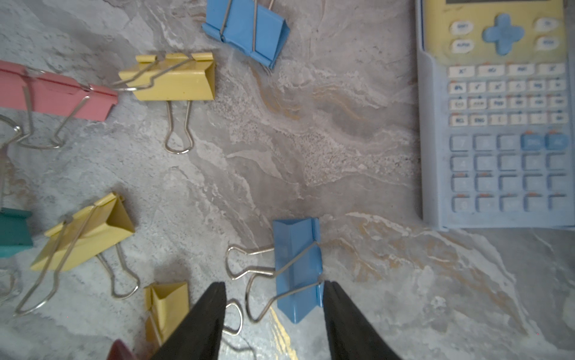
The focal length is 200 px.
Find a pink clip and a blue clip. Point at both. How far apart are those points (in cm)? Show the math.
Pink clip: pixel (57, 93), depth ≈ 10.8 cm
Blue clip: pixel (260, 39), depth ≈ 12.4 cm
Difference across the image ≈ 11.4 cm
Depth difference = 12.4 − 10.8 = 1.6 cm
Total distance = √(difference across the image² + depth difference²) = √(11.4² + 1.6²) = 11.5 cm
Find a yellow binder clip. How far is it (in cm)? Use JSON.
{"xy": [176, 79], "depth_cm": 12.4}
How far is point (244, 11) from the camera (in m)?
0.120
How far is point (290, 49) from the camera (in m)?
0.134
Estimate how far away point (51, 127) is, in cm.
14.0
